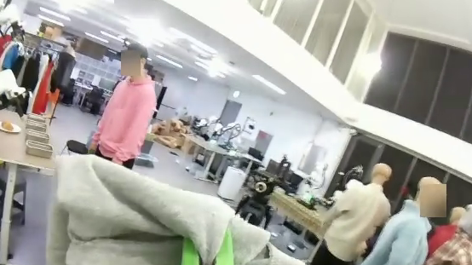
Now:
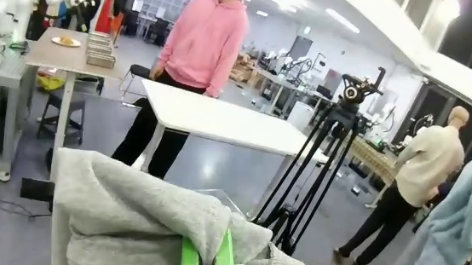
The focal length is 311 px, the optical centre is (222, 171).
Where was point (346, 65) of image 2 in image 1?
[275, 125]
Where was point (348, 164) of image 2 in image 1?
[282, 223]
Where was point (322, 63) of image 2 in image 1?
[251, 126]
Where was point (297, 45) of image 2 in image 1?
[228, 109]
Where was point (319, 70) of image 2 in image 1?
[250, 132]
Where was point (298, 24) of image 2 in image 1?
[228, 88]
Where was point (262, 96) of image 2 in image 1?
[196, 162]
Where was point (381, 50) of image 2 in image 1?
[307, 108]
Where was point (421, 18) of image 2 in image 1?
[345, 73]
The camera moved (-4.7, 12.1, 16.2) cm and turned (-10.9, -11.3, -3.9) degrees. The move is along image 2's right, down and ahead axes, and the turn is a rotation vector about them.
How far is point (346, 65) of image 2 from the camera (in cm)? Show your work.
In image 1: (275, 125)
Lens distortion: too large to triangulate
Estimated depth: about 561.6 cm
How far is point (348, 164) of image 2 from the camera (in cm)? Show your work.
In image 1: (282, 223)
Lens distortion: too large to triangulate
Estimated depth: about 498.9 cm
